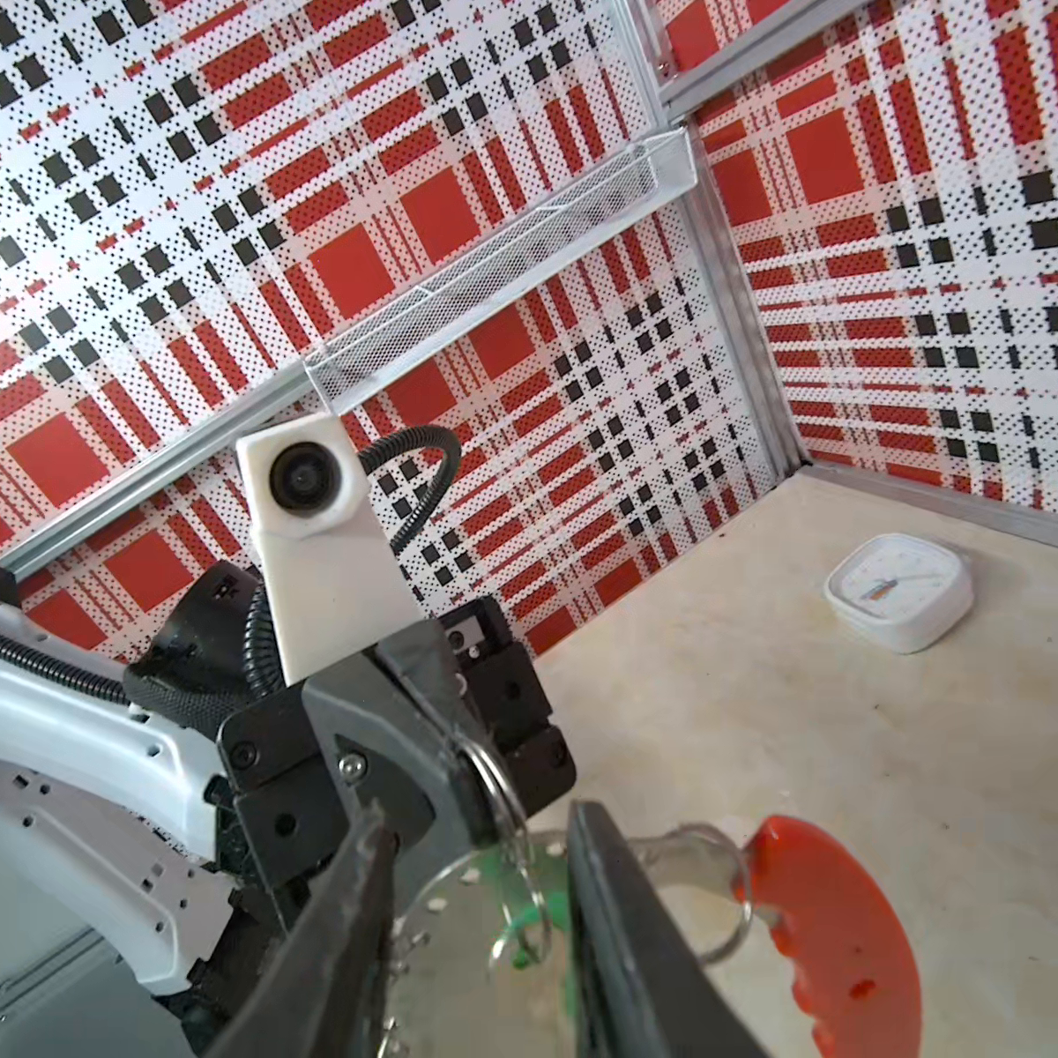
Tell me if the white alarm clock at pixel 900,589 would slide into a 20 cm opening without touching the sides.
Yes.

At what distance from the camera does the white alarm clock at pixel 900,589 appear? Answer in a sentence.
The white alarm clock at pixel 900,589 is at a depth of 51.1 cm.

